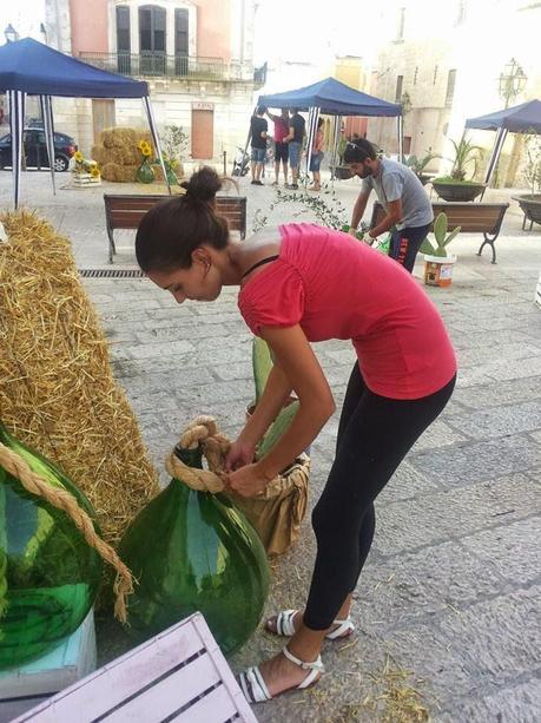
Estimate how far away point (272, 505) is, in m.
2.176
